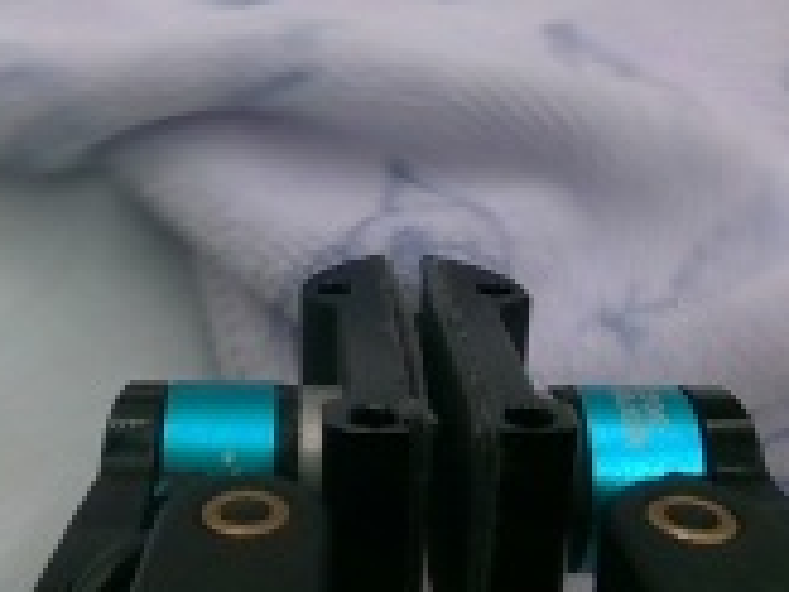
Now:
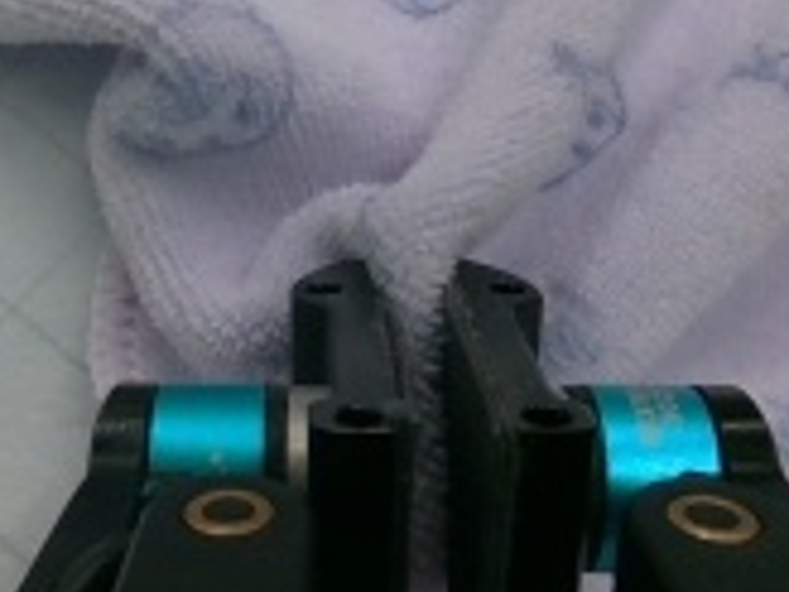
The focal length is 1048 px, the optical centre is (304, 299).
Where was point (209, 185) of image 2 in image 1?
out of view
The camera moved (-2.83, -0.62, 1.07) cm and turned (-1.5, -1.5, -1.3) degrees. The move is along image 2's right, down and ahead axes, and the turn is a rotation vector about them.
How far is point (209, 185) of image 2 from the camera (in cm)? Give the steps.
In image 1: out of view, so can't triangulate
Estimated depth ≈ 11.2 cm
